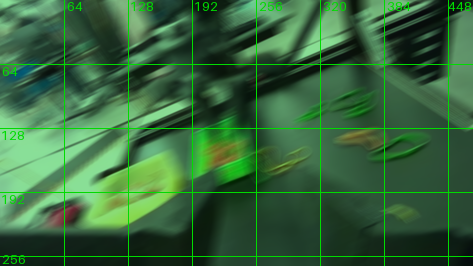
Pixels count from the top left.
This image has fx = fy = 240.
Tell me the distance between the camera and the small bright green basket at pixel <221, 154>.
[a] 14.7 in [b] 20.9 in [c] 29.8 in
[b]
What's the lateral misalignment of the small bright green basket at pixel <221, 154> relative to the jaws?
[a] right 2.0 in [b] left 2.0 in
[b]
